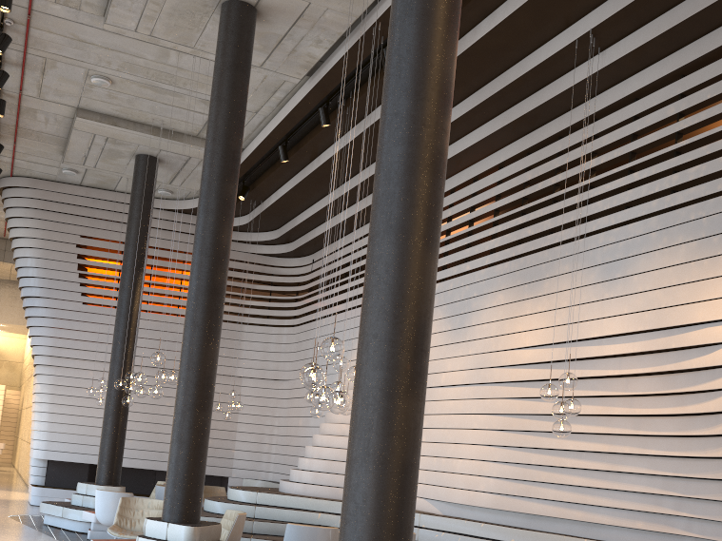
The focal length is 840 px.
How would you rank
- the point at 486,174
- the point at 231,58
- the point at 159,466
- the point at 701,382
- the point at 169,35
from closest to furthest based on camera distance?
the point at 701,382 < the point at 231,58 < the point at 169,35 < the point at 486,174 < the point at 159,466

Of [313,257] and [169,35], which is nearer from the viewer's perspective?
[169,35]

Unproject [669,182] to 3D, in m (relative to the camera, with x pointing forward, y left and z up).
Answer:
(7.64, -2.73, 0.77)

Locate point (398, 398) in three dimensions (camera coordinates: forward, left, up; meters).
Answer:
(4.10, -0.18, -0.63)

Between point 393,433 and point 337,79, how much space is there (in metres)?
7.03

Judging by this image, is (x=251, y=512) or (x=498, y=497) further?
(x=251, y=512)

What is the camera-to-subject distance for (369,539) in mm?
3942

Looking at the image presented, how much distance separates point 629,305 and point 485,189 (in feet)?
11.6

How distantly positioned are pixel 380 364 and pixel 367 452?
44 centimetres

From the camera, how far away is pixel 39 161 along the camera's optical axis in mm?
15084

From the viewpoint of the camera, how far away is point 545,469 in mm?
8830

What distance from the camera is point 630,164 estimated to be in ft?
27.0

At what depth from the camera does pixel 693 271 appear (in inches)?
281

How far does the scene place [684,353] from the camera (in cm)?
717

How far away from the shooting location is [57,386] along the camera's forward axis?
1587 centimetres

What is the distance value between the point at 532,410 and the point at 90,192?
10.5 metres

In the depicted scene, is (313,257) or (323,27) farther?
(313,257)

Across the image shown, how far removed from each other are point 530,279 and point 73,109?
732 cm

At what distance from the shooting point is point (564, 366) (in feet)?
28.2

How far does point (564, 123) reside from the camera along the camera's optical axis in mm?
9334

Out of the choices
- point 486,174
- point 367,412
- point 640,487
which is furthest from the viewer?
point 486,174

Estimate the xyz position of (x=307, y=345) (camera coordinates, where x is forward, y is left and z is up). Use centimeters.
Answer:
(1546, 98, -139)

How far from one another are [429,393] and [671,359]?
410 cm
